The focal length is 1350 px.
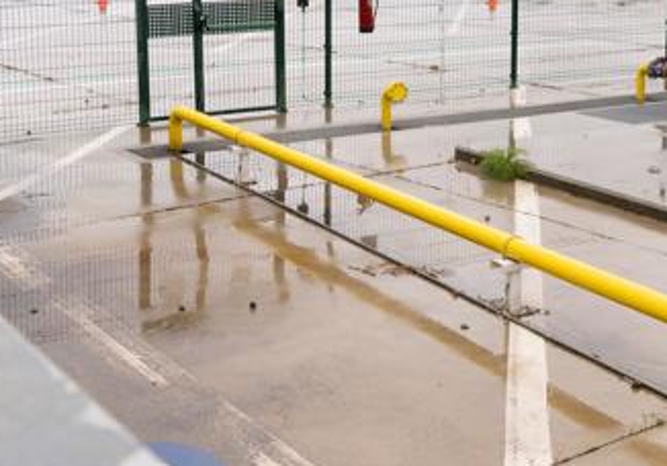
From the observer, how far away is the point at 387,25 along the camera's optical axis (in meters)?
23.5

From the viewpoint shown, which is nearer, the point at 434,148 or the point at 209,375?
the point at 209,375

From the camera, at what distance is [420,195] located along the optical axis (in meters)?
10.3

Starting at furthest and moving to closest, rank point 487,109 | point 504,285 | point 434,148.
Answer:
1. point 487,109
2. point 434,148
3. point 504,285

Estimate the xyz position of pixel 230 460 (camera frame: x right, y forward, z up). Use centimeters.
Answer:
(-43, 567, -95)

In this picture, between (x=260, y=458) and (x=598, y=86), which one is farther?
(x=598, y=86)

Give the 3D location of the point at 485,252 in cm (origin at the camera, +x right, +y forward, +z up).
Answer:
(101, 885, -13)

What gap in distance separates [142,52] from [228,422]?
7.80 meters

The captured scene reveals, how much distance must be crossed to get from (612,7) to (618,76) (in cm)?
945

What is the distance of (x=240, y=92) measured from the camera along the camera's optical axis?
15.6 m

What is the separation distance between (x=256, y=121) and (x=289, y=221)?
14.3ft

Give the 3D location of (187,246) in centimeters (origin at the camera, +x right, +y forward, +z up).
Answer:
(-97, 899, -9)

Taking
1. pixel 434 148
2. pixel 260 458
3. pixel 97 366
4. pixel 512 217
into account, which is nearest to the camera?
pixel 260 458

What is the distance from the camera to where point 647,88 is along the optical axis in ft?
53.5

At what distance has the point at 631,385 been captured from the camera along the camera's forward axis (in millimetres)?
6456

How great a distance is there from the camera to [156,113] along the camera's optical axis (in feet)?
46.9

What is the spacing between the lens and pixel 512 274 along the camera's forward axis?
823 cm

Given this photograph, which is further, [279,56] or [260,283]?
[279,56]

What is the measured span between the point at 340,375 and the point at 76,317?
1.73 m

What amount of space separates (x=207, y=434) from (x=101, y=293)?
226cm

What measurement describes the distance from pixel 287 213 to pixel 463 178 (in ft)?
5.84

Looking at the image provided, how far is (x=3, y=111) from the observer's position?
1447 cm

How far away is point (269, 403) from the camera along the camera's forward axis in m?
6.28
